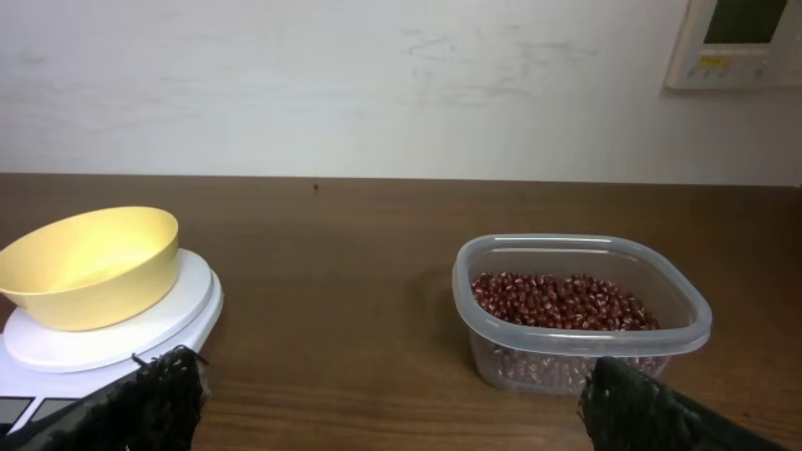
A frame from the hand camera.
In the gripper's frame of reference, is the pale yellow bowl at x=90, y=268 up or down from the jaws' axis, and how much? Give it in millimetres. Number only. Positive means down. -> 107
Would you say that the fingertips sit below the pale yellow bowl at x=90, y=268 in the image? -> yes
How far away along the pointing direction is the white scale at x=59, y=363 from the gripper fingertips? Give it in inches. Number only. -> 5.3
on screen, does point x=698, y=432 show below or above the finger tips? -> below
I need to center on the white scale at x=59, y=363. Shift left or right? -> left
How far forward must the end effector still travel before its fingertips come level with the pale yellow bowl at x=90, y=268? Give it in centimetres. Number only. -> 22.5
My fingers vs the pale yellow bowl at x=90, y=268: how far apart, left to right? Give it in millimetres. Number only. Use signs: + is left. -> 264
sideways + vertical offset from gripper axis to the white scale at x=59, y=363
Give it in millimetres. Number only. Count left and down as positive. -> (229, 127)
